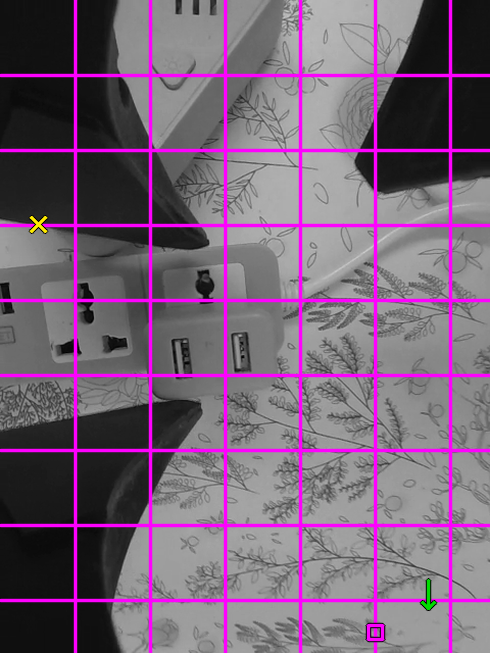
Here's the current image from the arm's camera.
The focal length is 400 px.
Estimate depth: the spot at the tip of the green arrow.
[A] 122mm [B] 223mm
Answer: B
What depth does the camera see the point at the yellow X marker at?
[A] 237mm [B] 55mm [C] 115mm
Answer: C
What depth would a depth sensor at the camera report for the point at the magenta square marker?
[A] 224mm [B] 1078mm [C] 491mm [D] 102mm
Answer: A
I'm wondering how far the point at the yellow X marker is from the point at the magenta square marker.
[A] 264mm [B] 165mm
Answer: A
